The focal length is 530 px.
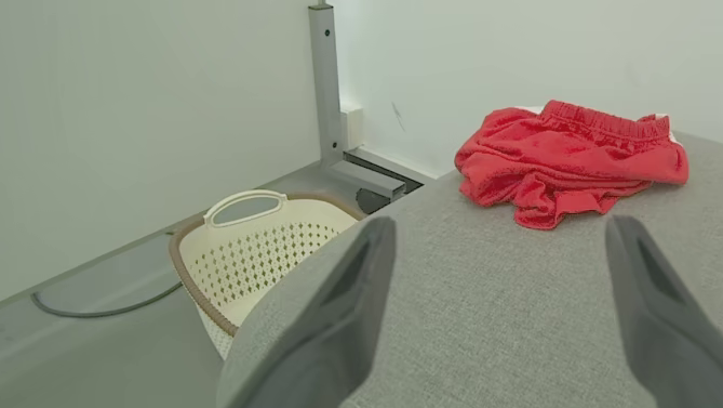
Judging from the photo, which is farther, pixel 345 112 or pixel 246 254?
pixel 345 112

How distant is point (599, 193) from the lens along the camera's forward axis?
1.224 feet

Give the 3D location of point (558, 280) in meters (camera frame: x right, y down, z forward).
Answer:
(0.125, 0.049, 0.314)

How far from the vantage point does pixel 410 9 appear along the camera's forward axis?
37.73 inches

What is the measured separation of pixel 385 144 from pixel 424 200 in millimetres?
694

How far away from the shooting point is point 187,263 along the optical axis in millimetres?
807

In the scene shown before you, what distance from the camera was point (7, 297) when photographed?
79.7 centimetres

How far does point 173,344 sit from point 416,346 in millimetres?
624

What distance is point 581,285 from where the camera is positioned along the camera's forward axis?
30.6 centimetres

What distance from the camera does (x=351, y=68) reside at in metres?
1.112

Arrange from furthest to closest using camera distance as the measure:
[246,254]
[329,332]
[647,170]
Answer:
[246,254], [647,170], [329,332]

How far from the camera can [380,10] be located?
1008 mm

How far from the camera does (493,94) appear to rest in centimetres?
88.4

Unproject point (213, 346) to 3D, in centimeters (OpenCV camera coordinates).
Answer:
(-20.7, 20.7, 81.7)

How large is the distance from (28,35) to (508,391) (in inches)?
28.28

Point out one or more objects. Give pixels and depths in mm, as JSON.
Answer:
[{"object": "garment", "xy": [570, 157], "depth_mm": 377}]

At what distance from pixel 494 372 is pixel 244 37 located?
78.7cm

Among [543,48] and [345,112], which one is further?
[345,112]
